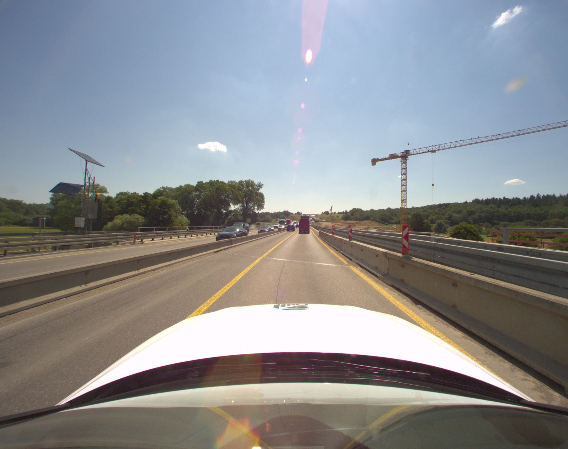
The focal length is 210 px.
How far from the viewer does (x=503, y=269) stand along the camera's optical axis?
336 centimetres

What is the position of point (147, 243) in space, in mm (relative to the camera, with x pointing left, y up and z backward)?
(11774, -1637, -17841)

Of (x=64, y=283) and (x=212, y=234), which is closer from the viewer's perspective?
(x=64, y=283)

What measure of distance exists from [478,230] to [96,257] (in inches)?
2815

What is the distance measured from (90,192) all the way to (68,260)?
24.2ft

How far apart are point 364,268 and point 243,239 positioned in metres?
12.0

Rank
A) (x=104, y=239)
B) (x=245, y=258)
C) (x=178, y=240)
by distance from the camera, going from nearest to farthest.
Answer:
1. (x=245, y=258)
2. (x=104, y=239)
3. (x=178, y=240)

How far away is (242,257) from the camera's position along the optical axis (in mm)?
10042

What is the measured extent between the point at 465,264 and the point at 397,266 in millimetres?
1273

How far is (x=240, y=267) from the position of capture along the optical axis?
25.4ft

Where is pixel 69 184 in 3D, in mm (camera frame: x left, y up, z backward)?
(14189, 2486, -13781)

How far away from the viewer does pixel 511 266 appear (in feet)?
10.7

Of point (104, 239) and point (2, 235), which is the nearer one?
point (2, 235)

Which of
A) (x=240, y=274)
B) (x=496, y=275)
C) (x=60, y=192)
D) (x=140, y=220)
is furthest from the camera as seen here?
(x=140, y=220)

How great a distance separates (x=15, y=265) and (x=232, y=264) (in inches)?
322

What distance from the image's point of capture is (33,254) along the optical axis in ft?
34.1

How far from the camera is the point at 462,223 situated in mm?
55316

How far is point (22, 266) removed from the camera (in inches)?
306

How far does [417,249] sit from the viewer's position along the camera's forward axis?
591cm

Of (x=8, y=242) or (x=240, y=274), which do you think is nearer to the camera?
(x=240, y=274)

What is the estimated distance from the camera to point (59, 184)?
43.9 ft

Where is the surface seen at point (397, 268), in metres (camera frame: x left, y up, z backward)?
(-2.61, -1.07, -5.07)

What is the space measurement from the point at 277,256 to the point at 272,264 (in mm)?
2174
